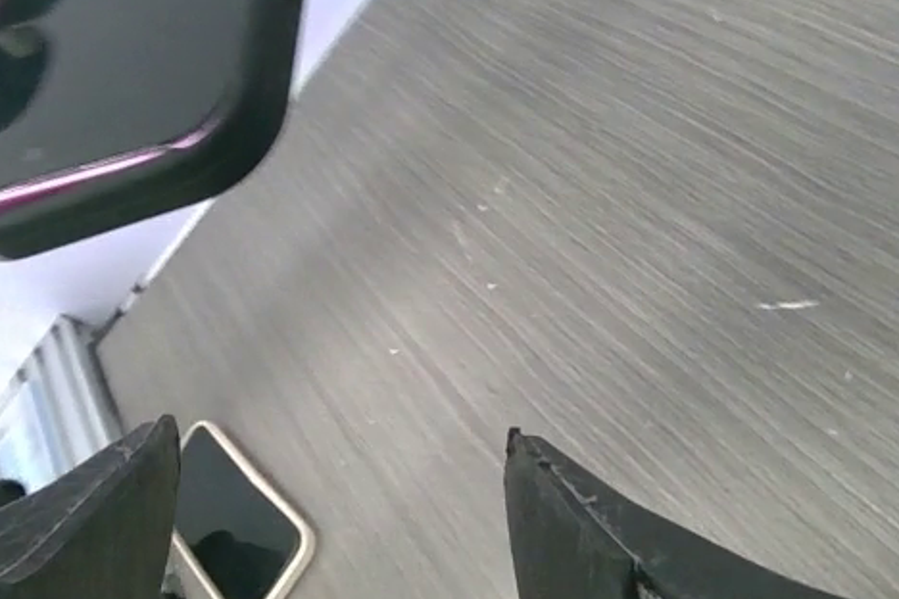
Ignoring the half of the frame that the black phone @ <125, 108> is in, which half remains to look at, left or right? Right
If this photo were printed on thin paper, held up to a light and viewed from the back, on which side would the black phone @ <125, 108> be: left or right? Right
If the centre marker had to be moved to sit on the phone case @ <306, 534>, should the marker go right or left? Left
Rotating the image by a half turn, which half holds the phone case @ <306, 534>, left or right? Right
